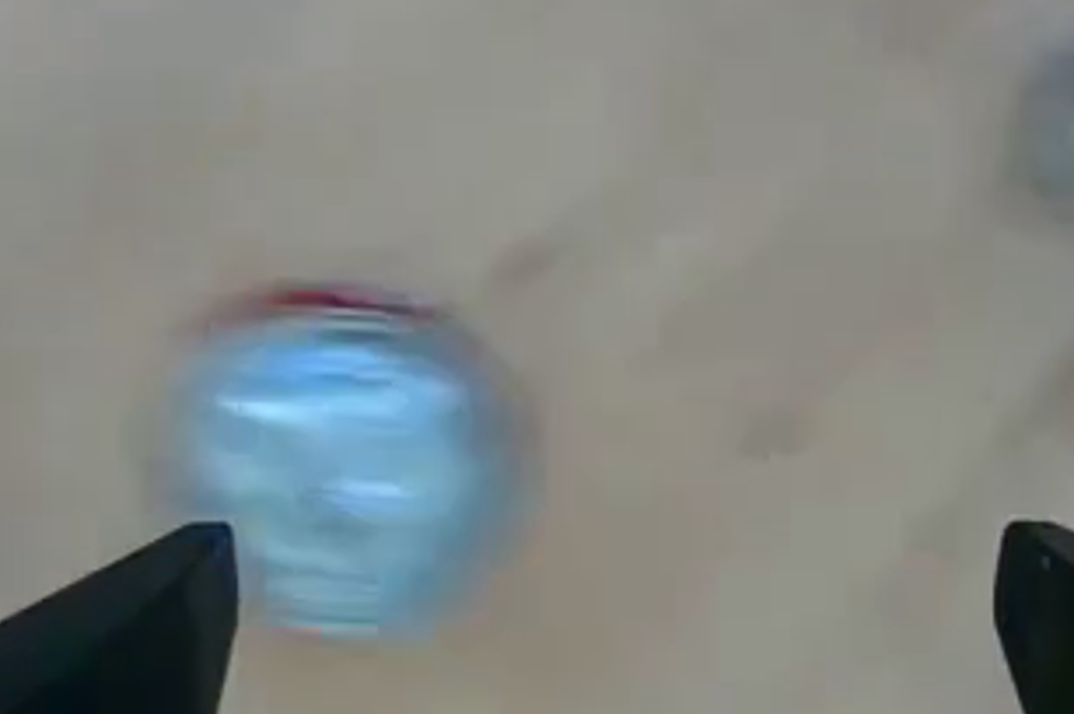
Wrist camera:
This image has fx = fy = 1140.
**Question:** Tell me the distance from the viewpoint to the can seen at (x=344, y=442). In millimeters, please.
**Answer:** Approximately 312 mm.

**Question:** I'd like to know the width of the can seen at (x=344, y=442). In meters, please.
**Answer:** Approximately 0.094 m.

